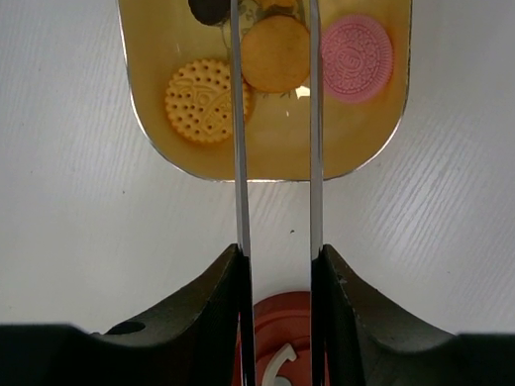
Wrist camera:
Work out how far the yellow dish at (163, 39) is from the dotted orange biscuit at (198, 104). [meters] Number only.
0.040
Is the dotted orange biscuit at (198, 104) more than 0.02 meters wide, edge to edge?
Yes.
